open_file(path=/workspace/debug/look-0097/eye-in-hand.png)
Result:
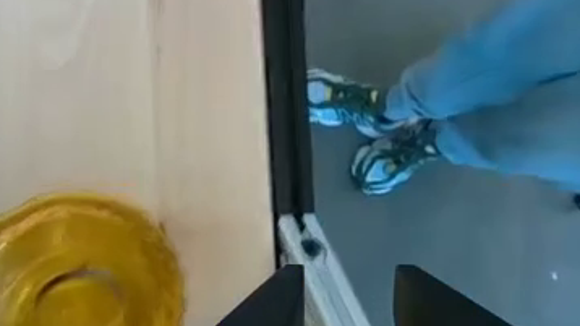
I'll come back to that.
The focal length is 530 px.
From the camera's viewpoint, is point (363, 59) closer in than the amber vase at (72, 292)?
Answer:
no
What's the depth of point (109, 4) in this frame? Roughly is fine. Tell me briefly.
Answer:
About 22 centimetres.
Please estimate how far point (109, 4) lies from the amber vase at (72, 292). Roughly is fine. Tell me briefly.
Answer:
roughly 13 centimetres
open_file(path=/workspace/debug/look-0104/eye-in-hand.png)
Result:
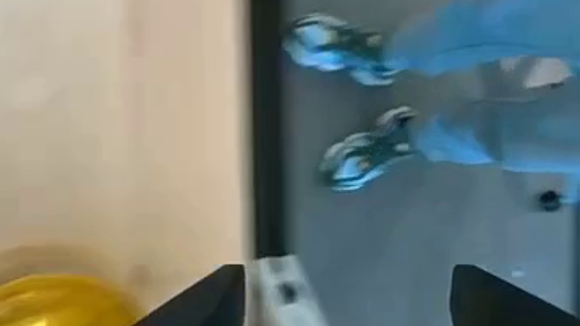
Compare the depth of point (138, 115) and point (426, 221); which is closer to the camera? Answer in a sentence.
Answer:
That's point (138, 115).
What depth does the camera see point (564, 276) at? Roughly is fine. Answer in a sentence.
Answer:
Point (564, 276) sits about 165 centimetres away.
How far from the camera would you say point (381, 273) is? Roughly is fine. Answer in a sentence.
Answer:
That's 133 centimetres.
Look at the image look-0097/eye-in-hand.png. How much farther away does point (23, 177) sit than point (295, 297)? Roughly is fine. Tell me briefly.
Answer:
12 centimetres.
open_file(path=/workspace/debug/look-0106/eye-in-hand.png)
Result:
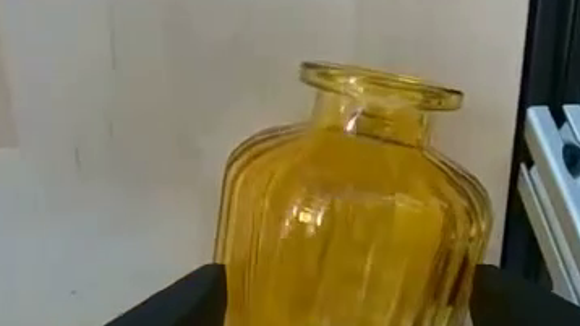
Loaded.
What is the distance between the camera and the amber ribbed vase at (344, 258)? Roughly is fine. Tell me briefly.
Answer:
Roughly 10 centimetres.
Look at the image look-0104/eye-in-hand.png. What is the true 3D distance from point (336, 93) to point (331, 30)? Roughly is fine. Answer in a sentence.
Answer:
It's about 15 centimetres.
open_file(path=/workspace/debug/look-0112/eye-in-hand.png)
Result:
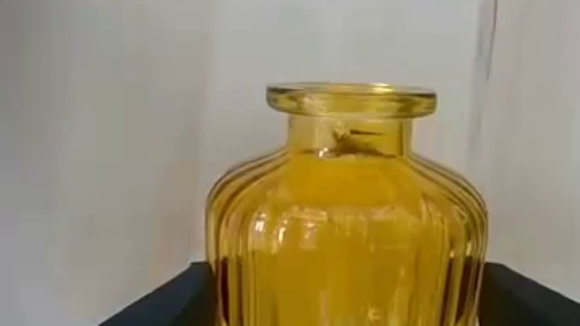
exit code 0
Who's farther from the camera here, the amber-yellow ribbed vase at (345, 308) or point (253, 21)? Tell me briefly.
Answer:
point (253, 21)
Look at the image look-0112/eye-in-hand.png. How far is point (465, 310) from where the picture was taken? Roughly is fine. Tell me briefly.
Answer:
Approximately 10 centimetres.
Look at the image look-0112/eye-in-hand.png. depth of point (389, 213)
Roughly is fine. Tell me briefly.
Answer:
Maybe 9 centimetres.
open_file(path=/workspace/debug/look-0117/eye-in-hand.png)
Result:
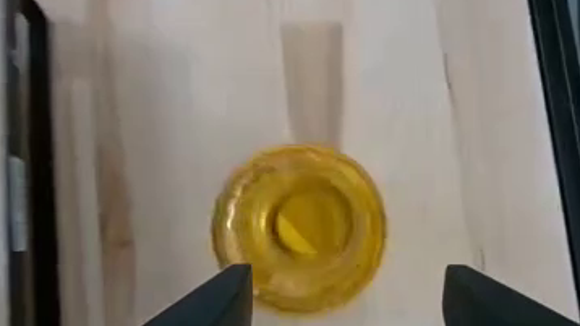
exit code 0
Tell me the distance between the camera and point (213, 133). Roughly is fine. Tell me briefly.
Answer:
Around 26 centimetres.
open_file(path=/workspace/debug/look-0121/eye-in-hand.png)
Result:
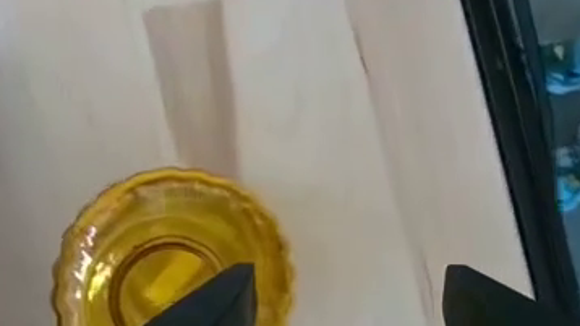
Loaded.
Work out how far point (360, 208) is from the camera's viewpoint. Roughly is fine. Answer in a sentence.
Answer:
I'd say 22 centimetres.
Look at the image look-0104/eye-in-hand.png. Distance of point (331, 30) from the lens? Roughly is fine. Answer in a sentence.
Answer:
That's 122 centimetres.
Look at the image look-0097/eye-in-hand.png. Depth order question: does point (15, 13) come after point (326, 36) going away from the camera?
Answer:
no
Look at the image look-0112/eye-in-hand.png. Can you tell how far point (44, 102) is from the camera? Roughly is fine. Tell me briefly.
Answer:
About 16 centimetres from the camera.
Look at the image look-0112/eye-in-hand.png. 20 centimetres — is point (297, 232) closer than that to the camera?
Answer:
yes
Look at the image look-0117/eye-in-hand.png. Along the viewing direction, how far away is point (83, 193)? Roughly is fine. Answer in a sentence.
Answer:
It's 25 centimetres away.
